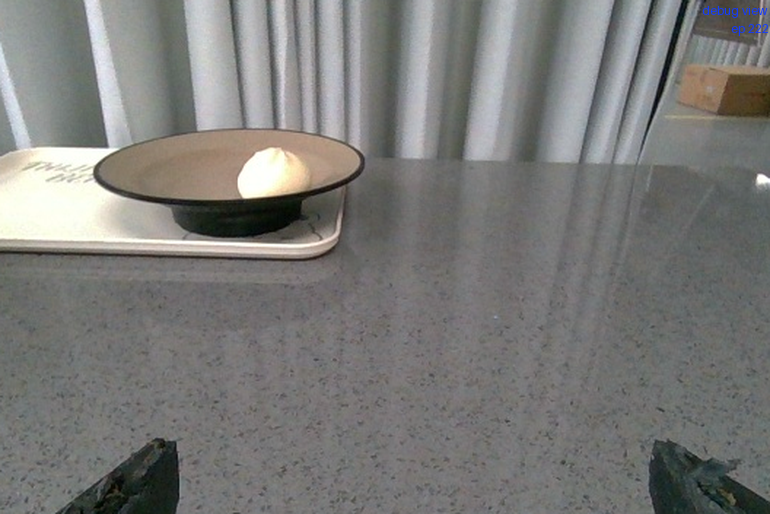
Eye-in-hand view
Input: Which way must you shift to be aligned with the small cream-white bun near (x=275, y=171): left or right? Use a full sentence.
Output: The lateral correction needed for the small cream-white bun near (x=275, y=171) is to the left.
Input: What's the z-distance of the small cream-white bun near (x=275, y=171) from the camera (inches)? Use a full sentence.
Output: The camera sees the small cream-white bun near (x=275, y=171) at a depth of 17.5 inches.
